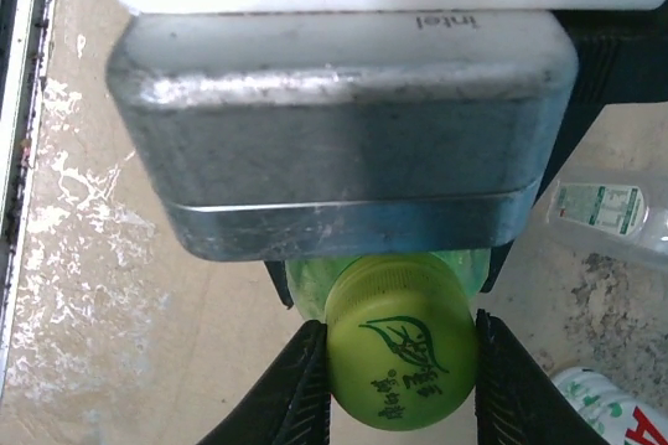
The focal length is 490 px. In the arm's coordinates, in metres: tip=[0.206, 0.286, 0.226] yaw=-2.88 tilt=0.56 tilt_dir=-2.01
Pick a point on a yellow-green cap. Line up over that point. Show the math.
Yellow-green cap: pixel (400, 322)
Spot straight below the gripper: (404, 343)
Gap right in the image ≈ -0.004 m
Gap up in the image ≈ 0.008 m
Image right, in the arm's axes = (cos(yaw), sin(yaw)) = (cos(-2.88), sin(-2.88)) = (-0.966, -0.259)
Image up, in the arm's axes = (-sin(yaw), cos(yaw)) = (0.259, -0.966)
Move = gap right × image right + gap up × image up = -0.004 × (-0.966, -0.259) + 0.008 × (0.259, -0.966) = (0.006, -0.007) m
Target = tip + move = (0.206, 0.286) + (0.006, -0.007) = (0.212, 0.279) m
Distance to move = √(0.006² + (-0.007)²) = 0.009 m
Lined up to begin with (within 0.02 m)? 0.009 < 0.02, so yes
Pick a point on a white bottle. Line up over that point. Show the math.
White bottle: pixel (657, 221)
Spot straight below the gripper: (404, 343)
Gap right in the image ≈ 0.204 m
Gap up in the image ≈ -0.005 m (as if seen from straight overhead; perspective puts the point's pixel above the landing spot)
Image right, in the arm's axes = (cos(yaw), sin(yaw)) = (cos(-2.88), sin(-2.88)) = (-0.966, -0.259)
Image up, in the arm's axes = (-sin(yaw), cos(yaw)) = (0.259, -0.966)
Move = gap right × image right + gap up × image up = 0.204 × (-0.966, -0.259) + (-0.005) × (0.259, -0.966) = (-0.198, -0.048) m
Target = tip + move = (0.206, 0.286) + (-0.198, -0.048) = (0.008, 0.238) m
Distance to move = √((-0.198)² + (-0.048)²) = 0.204 m
Lined up to begin with (within 0.02 m)? 0.204 ≥ 0.02, so no
